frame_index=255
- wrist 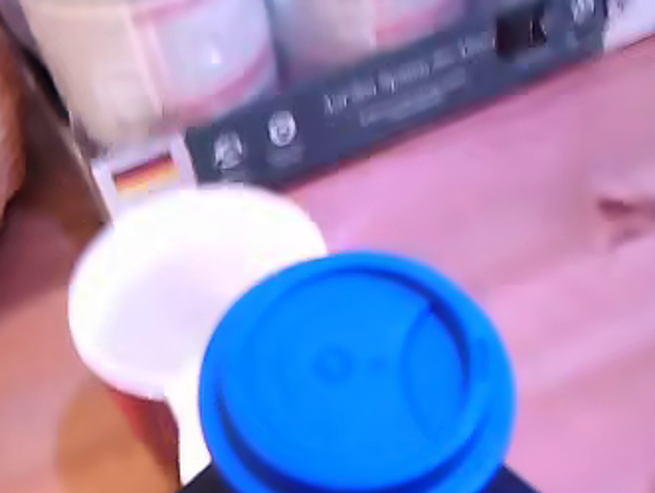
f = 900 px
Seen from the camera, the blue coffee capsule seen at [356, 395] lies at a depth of 9.7 centimeters.
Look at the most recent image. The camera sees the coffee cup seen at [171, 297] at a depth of 31.9 centimeters.
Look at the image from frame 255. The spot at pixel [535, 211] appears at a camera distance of 39.4 centimeters.
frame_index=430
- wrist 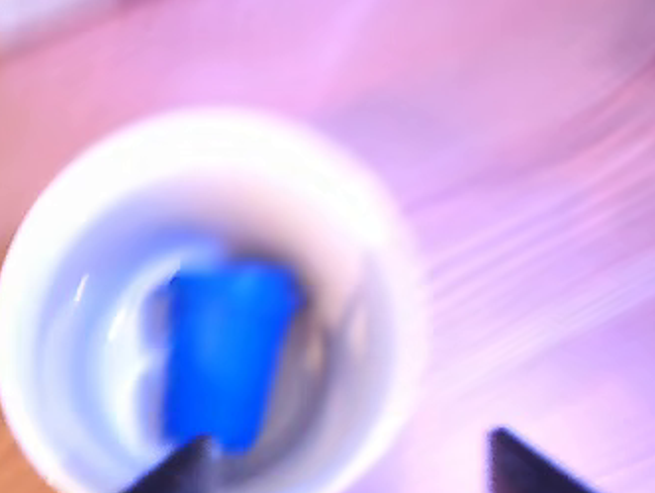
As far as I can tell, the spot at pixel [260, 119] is 26.8 centimeters from the camera.
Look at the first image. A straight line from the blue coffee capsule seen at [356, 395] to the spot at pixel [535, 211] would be 31.1 centimeters long.
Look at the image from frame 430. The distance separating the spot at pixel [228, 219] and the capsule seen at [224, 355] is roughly 3.3 centimeters.
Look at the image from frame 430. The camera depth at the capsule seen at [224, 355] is 21.2 centimeters.
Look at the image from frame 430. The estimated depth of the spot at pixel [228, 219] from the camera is 21.2 centimeters.
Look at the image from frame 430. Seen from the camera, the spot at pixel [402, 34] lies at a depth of 28.1 centimeters.
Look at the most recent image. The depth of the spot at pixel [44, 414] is 17.3 centimeters.
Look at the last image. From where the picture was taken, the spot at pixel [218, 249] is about 22.9 centimeters away.
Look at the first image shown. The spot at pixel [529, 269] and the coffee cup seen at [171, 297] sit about 14.8 centimeters from each other.
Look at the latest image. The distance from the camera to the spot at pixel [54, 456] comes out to 16.6 centimeters.
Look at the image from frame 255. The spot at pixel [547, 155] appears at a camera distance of 41.8 centimeters.
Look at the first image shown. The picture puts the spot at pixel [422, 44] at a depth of 40.6 centimeters.
